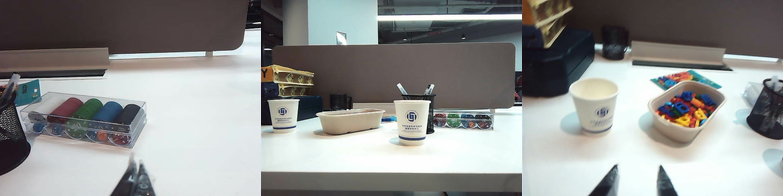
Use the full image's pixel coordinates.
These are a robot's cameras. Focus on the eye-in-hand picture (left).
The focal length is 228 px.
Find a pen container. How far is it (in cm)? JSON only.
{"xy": [7, 134], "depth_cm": 31.6}
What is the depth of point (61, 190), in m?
0.293
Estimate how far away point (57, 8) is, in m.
0.667
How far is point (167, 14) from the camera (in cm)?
67.5
